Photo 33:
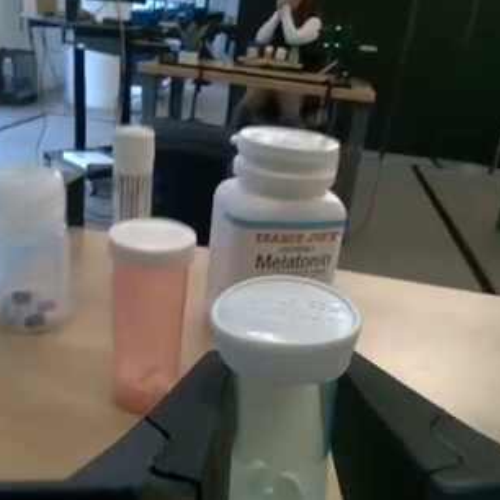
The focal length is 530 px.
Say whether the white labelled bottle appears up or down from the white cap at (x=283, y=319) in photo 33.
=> up
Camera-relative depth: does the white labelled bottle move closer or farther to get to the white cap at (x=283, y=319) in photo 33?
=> closer
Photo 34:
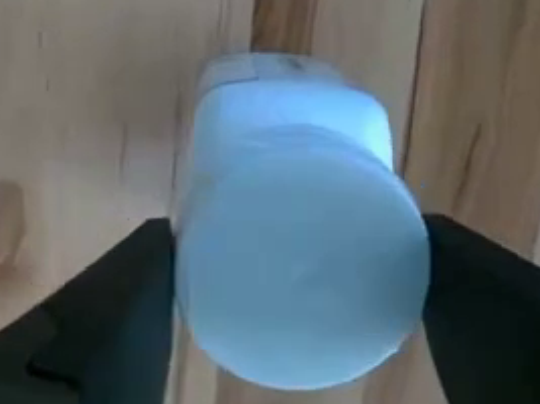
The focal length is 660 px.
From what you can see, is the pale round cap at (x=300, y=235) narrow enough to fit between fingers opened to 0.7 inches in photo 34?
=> no
